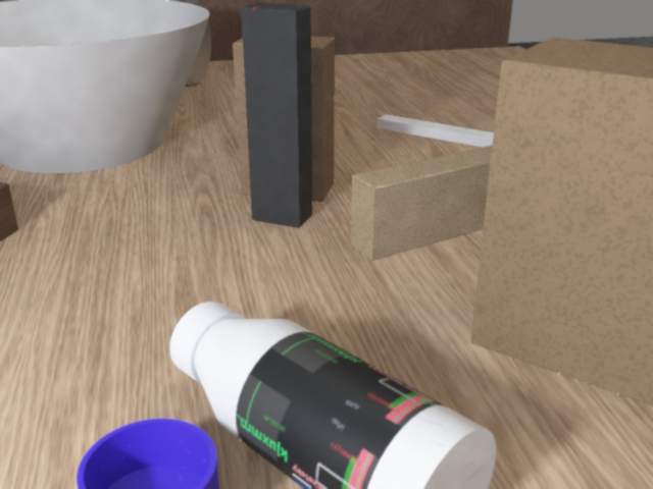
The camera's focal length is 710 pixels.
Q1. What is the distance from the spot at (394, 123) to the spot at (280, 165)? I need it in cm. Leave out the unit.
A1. 20.7

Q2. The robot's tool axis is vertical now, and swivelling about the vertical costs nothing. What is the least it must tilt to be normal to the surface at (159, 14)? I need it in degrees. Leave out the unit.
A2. 69

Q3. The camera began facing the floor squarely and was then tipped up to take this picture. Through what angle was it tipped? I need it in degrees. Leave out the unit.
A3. 63

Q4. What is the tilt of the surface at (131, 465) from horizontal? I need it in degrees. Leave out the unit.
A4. 89

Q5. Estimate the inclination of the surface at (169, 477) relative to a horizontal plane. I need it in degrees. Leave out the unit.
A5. 0

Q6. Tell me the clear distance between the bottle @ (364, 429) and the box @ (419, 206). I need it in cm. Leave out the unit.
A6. 11.5

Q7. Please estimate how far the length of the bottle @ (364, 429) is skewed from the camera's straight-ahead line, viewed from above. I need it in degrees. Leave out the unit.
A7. 46

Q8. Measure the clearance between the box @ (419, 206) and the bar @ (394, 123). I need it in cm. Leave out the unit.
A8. 9.9

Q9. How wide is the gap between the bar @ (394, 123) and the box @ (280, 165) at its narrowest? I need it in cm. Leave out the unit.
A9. 18.1

